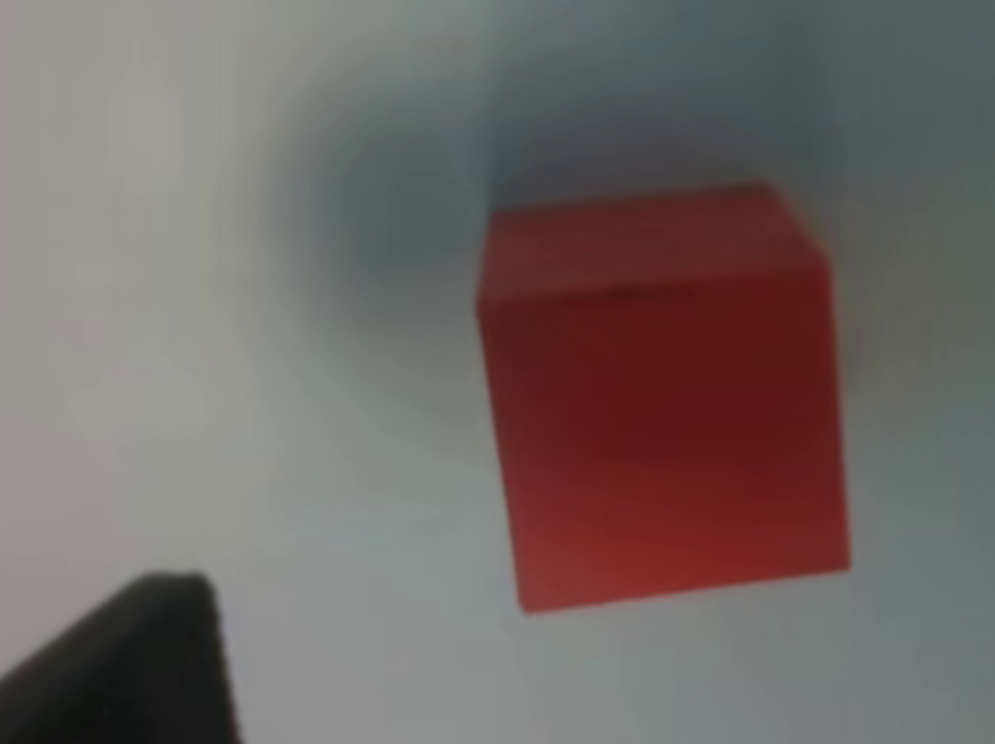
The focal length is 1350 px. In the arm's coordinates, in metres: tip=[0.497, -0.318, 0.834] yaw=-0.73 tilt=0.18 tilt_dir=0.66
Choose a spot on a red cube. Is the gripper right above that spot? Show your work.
Red cube: at (663, 395)
Where the gripper would land: (678, 473)
Gap right in the image ≈ -0.002 m
Gap up in the image ≈ 0.009 m
Image right, in the arm's axes = (cos(yaw), sin(yaw)) = (cos(-0.73), sin(-0.73)) = (0.745, -0.667)
Image up, in the arm's axes = (-sin(yaw), cos(yaw)) = (0.667, 0.745)
Move = gap right * image right + gap up * image up = -0.002 * (0.745, -0.667) + 0.009 * (0.667, 0.745) = (0.005, 0.008) m
Target = tip + move = (0.497, -0.318) + (0.005, 0.008) = (0.502, -0.310) m
Distance to move = sqrt(0.005^2 + 0.008^2) = 0.009 m
Lined up (within 0.02 m)? 0.009 < 0.02, so yes
